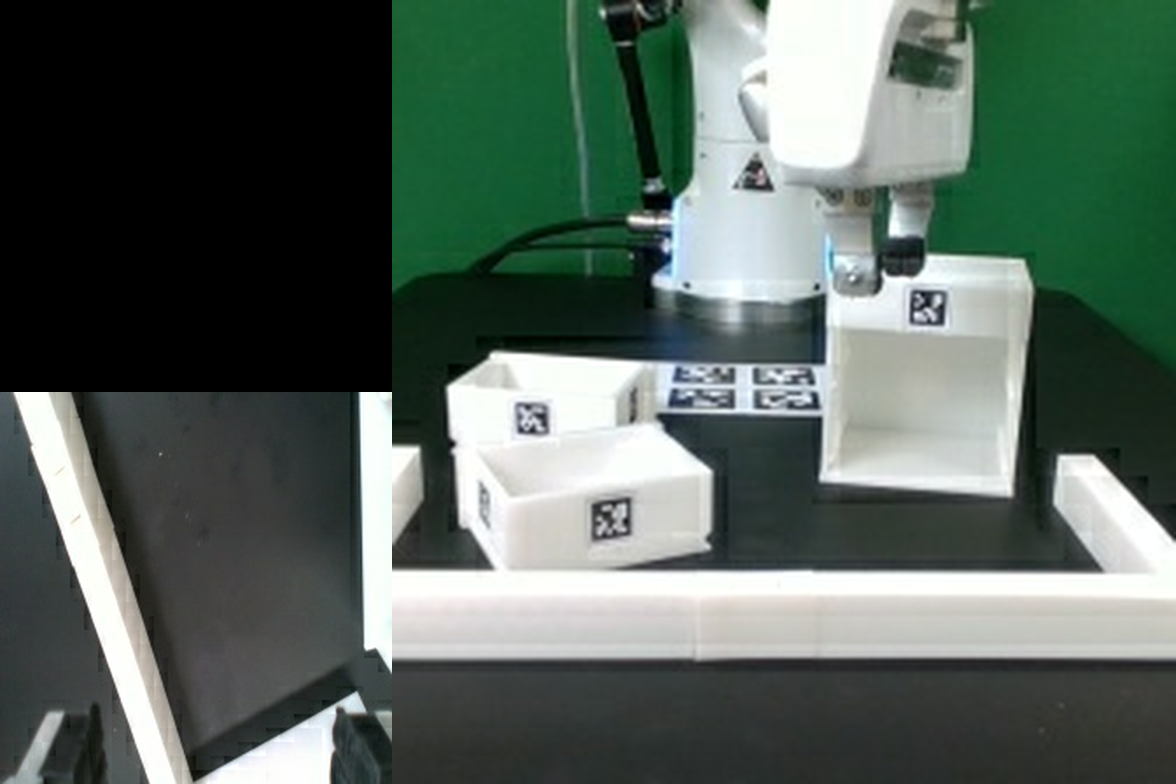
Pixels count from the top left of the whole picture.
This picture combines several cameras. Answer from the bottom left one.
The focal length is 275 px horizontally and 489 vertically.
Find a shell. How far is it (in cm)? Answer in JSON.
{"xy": [106, 585], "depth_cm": 19.5}
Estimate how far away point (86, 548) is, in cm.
19.0
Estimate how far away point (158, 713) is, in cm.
22.2
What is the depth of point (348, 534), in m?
0.208
